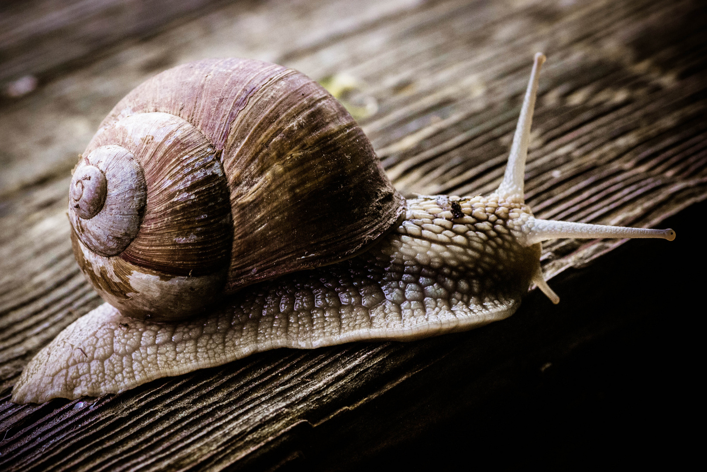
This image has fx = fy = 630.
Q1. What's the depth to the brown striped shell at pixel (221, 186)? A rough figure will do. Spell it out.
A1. seven centimetres

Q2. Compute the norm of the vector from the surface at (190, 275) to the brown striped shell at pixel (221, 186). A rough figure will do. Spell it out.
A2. one centimetre

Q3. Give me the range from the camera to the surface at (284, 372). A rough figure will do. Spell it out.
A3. seven centimetres

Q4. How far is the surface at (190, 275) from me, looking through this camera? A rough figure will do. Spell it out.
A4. seven centimetres

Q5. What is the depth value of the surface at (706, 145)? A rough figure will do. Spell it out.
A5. nine centimetres

